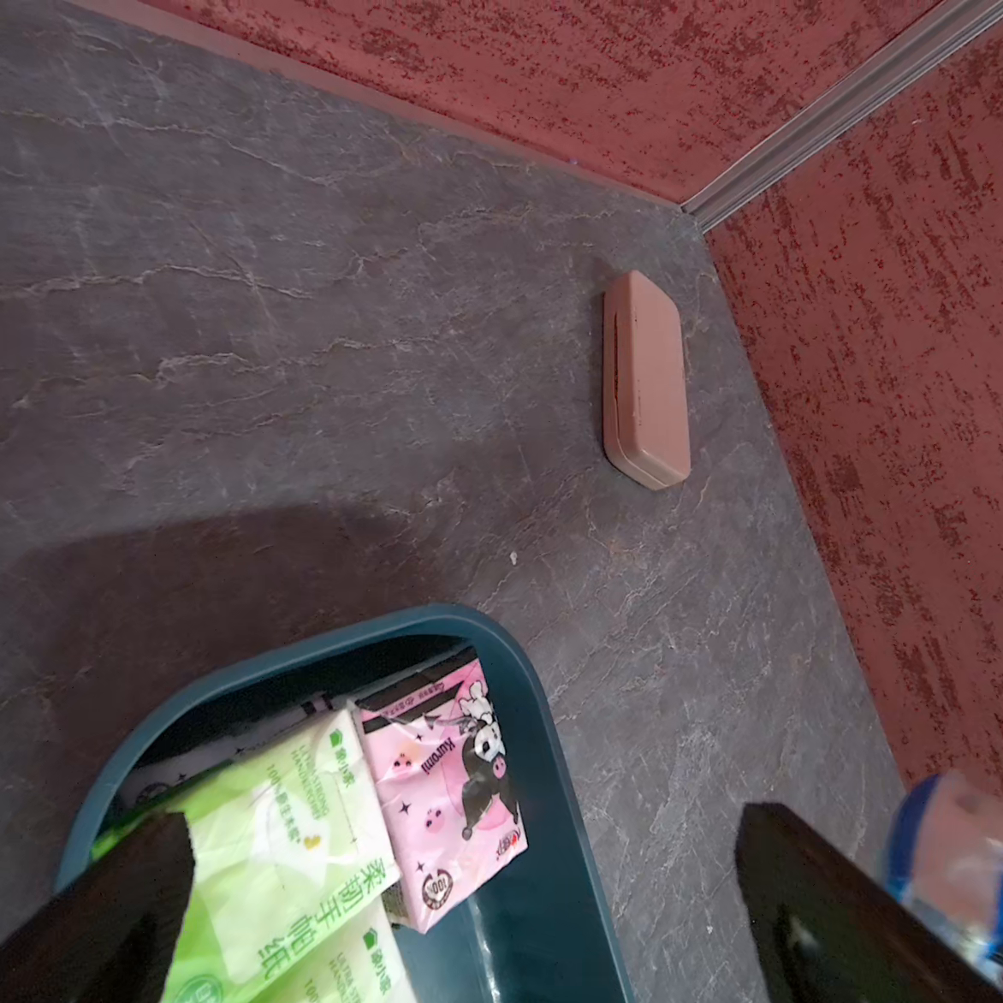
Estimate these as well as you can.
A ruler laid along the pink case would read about 0.17 metres.
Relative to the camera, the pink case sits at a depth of 0.43 metres.
